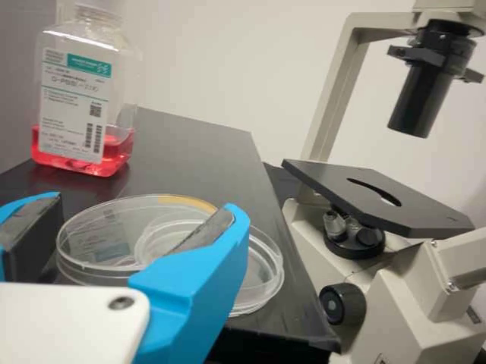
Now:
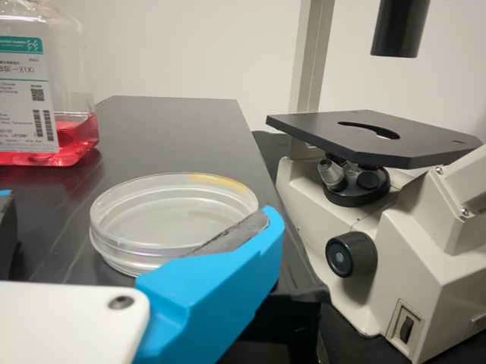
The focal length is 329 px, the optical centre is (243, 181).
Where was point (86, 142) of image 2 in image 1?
[122, 157]
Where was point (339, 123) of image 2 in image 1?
[348, 179]
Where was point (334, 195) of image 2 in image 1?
[333, 244]
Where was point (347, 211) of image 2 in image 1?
[343, 262]
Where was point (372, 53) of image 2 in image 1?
[388, 126]
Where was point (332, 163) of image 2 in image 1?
[337, 216]
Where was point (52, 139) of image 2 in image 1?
[97, 151]
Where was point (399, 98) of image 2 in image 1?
[397, 157]
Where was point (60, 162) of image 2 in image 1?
[96, 172]
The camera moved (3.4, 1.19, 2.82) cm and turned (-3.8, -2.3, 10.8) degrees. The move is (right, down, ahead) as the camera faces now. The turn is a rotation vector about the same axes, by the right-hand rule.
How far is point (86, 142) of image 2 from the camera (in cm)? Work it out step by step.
Same point in image 1: (122, 157)
Lens distortion: small
With the camera's turn undone = (122, 157) rotated by (3.8, 2.3, -10.8) degrees = (132, 157)
Disparity in x = 132 − 86 = 46 px
Pixels from centre = 132 − 243 = -111 px
Depth = (focal length × move right − pixels from centre × move ahead) ÷ disparity = (329 × 3.4 − (-111) × 2.82) ÷ 46 = (1118.6 − (-313.02)) ÷ 46 = 1431.62 ÷ 46 = 31.1 cm
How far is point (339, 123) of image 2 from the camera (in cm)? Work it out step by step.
Same point in image 1: (348, 179)
Lens distortion: small
With the camera's turn undone = (348, 179) rotated by (3.8, 2.3, -10.8) degrees = (359, 136)
Disparity in x = 359 − 339 = 20 px
Pixels from centre = 359 − 243 = 116 px
Depth = (focal length × move right − pixels from centre × move ahead) ÷ disparity = (329 × 3.4 − 116 × 2.82) ÷ 20 = (1118.6 − 327.12) ÷ 20 = 791.48 ÷ 20 = 39.6 cm
